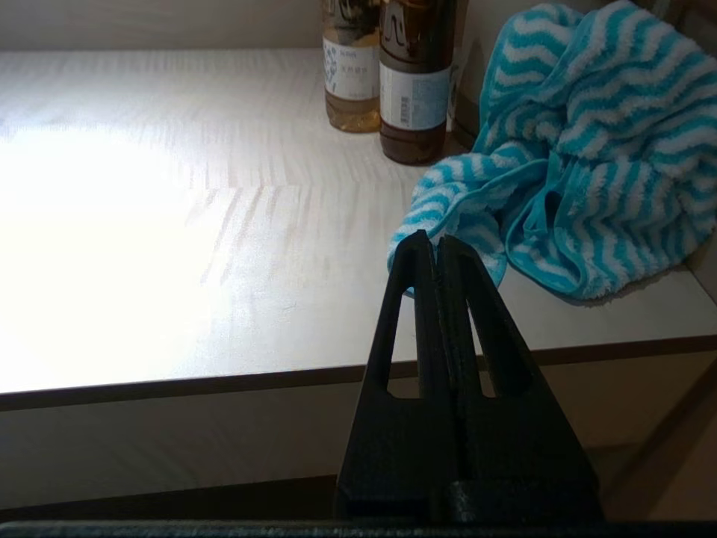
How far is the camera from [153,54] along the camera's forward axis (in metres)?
0.67

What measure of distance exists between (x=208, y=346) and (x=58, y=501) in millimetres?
226

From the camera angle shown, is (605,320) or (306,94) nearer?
(605,320)

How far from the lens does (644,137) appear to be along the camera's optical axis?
32.7 cm

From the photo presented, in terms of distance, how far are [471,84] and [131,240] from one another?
1.096 ft

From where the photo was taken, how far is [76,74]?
0.63 metres

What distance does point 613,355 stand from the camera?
32.7 centimetres

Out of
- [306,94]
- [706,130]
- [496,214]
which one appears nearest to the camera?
[706,130]

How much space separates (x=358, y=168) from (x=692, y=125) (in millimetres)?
283

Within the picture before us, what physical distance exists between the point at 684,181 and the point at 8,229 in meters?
0.53

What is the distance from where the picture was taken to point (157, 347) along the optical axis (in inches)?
12.85

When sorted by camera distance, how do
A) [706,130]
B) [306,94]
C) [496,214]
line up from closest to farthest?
[706,130], [496,214], [306,94]

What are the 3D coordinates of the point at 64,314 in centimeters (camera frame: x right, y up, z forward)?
(-20.3, -3.1, 34.8)

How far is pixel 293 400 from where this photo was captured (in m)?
0.33

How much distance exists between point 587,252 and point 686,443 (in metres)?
0.20

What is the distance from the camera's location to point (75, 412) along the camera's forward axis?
32.3cm

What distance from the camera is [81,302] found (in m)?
0.36

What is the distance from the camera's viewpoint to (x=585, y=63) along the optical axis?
29.6 centimetres

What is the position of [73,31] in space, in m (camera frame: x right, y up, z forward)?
(-0.377, 0.315, 0.666)

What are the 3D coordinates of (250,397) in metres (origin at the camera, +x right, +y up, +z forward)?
(-0.072, -0.085, 0.327)

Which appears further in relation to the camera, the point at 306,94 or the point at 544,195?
the point at 306,94

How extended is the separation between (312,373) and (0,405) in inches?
7.52

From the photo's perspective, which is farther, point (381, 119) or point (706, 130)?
point (381, 119)
